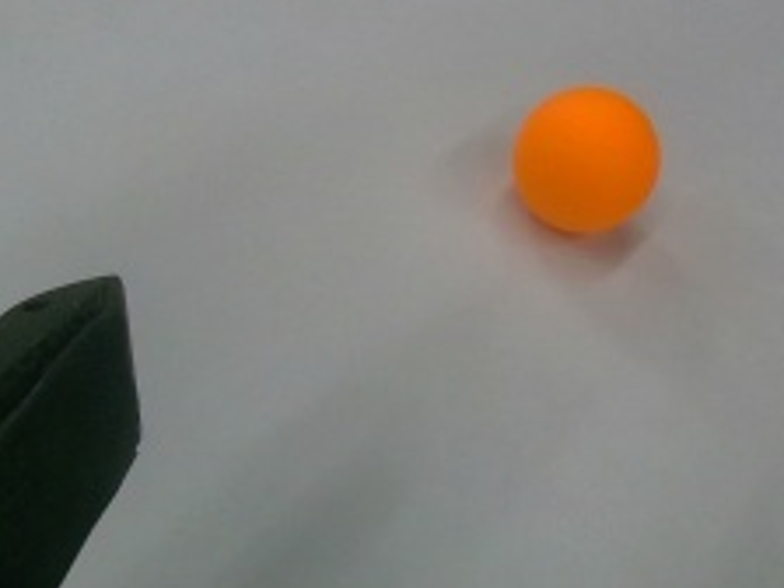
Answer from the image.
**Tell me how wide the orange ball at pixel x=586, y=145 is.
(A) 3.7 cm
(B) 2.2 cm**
A

